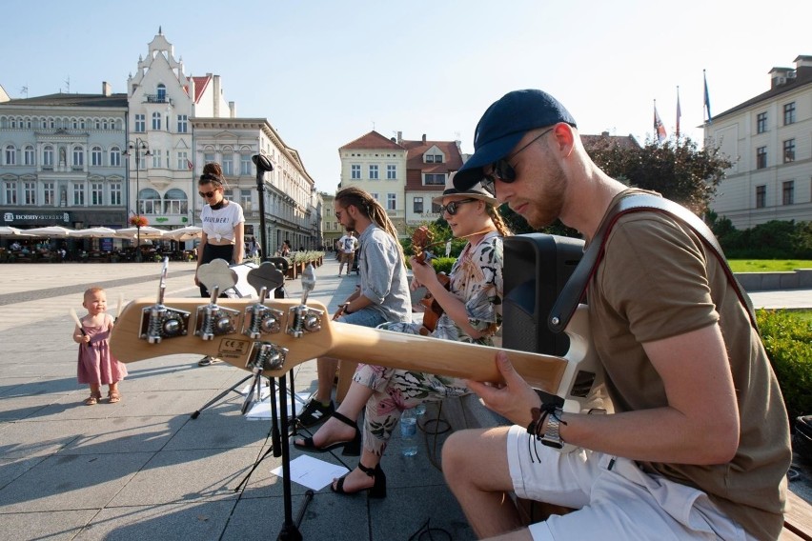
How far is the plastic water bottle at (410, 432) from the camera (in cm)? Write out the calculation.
Edge pixels: (407, 409), (410, 456)
True size ≈ 34.3 cm
Size in the image = √((410 - 407)² + (456 - 409)²) = 47 px
Focal length ≈ 480 px
Distance from the camera = focal length · true size / size in the image = 480 · 34.3 / 47 = 350.3 cm
